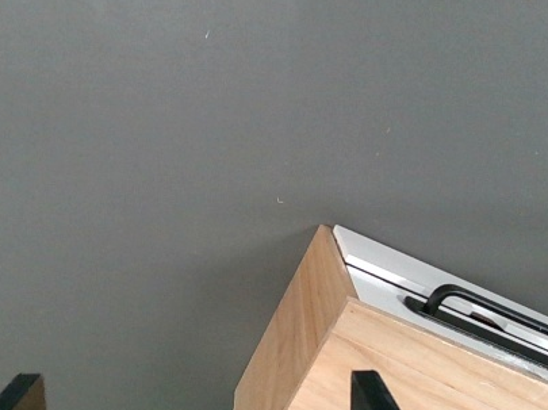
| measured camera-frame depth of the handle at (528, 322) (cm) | 52 |
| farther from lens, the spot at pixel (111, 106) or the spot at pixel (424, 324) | spot at pixel (111, 106) |
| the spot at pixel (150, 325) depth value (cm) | 66 |
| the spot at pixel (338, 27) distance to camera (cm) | 58 |
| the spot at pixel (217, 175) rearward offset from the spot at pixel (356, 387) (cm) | 47 |
